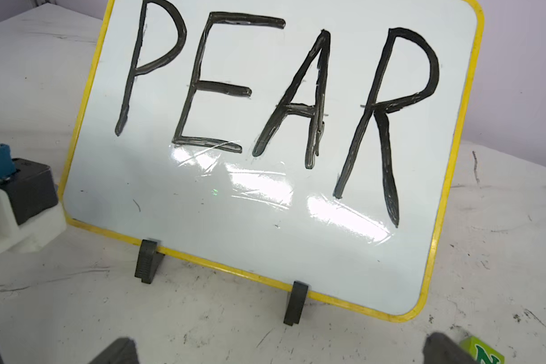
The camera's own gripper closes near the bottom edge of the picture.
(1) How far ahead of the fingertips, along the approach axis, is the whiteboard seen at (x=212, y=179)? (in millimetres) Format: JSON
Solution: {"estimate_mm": 188}
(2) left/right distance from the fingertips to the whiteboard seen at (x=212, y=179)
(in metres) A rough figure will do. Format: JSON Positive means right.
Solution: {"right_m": -0.06}
